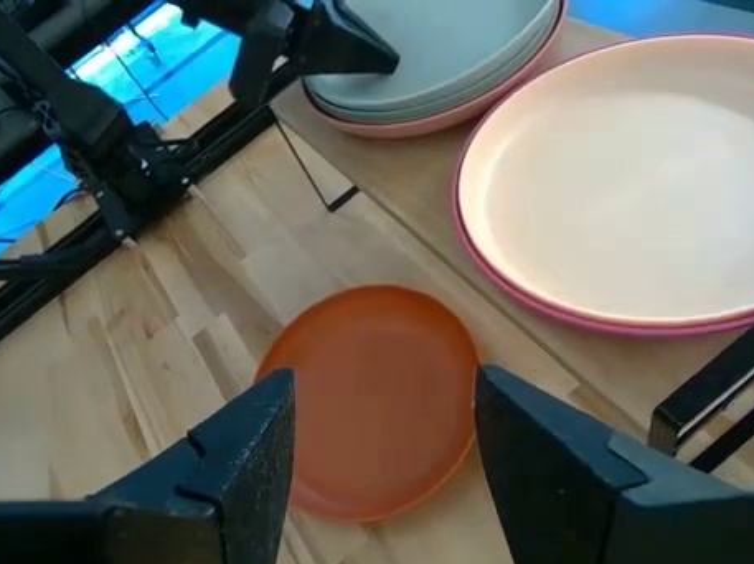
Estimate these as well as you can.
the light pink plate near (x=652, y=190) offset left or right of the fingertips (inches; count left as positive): -5.9
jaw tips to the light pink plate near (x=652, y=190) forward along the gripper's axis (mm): 178
